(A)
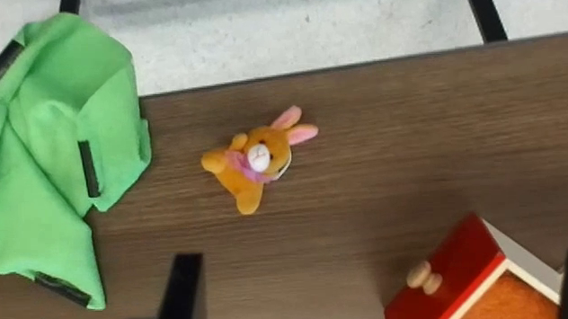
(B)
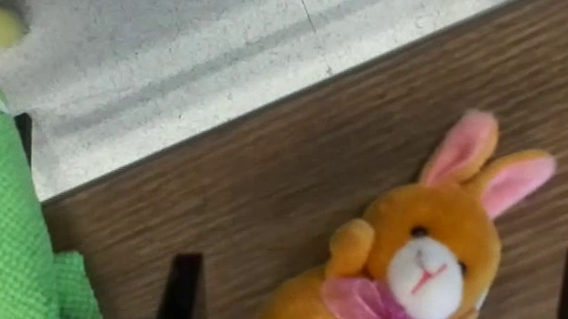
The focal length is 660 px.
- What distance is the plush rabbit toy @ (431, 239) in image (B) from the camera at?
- 15 cm.
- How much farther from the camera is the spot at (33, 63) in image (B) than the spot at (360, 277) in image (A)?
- 31 cm.
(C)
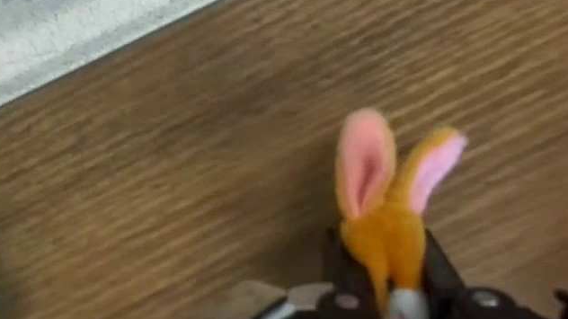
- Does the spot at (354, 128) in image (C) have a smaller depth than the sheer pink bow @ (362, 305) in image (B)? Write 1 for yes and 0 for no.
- 0
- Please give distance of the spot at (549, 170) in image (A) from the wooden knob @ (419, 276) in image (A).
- 13 cm.
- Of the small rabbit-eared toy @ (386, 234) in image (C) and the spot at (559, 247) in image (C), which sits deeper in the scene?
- The spot at (559, 247) in image (C).
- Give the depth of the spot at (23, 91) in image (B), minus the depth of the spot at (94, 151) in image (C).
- 68 cm.
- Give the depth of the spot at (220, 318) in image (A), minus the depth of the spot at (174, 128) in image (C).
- 39 cm.
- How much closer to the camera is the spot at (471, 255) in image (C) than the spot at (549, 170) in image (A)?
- 31 cm.
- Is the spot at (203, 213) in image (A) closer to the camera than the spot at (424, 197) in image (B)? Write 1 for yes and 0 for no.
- 0
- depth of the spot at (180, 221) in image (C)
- 19 cm.
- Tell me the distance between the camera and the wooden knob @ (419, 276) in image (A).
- 50 cm.
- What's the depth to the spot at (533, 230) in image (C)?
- 21 cm.
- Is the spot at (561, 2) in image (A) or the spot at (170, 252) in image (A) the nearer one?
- The spot at (170, 252) in image (A).
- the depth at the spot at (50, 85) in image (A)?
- 50 cm.
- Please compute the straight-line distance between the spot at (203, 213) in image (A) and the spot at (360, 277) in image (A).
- 14 cm.
